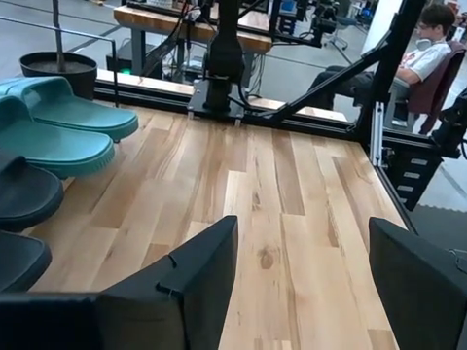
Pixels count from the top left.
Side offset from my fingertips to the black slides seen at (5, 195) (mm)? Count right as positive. -308
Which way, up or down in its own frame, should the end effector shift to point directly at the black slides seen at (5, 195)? down
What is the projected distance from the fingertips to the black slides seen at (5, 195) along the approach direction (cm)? 21.4
